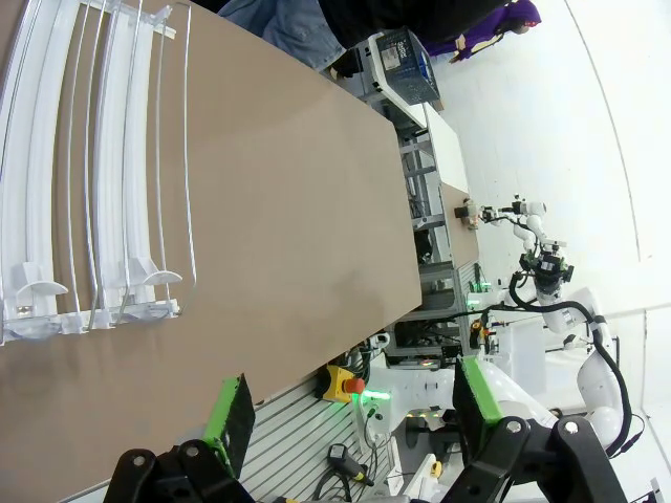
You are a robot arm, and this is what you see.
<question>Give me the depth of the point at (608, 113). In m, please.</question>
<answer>About 3.495 m</answer>
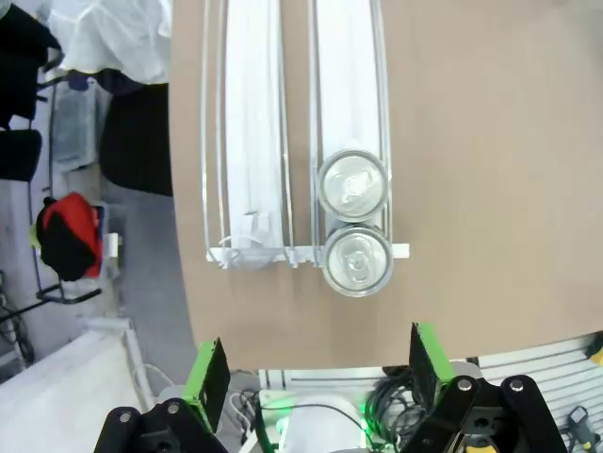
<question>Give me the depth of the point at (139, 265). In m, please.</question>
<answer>About 1.433 m</answer>
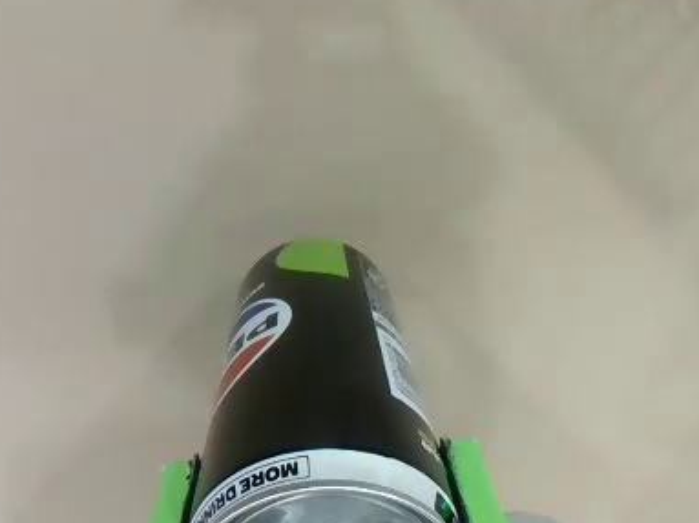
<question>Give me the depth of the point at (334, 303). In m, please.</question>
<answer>About 0.178 m</answer>
